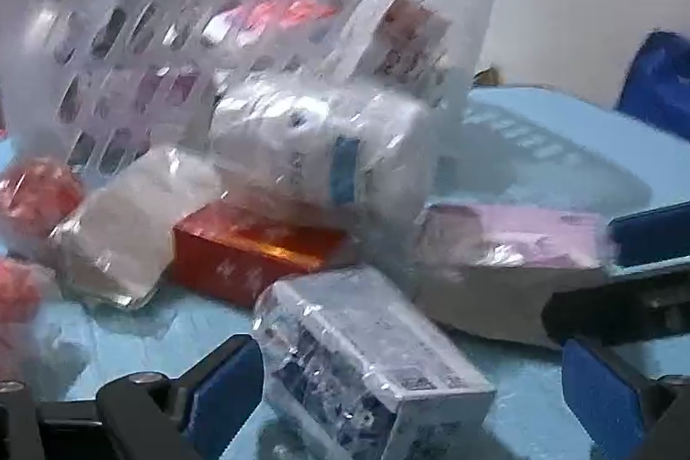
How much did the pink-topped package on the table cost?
I can't tell its price from this photo.
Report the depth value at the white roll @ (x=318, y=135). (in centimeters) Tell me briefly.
Estimated at 18.8 centimetres.
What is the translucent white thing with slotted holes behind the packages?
A plastic basket
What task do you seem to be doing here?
I seem to be picking up or sorting plastic-wrapped packages on a light blue table near a basket.
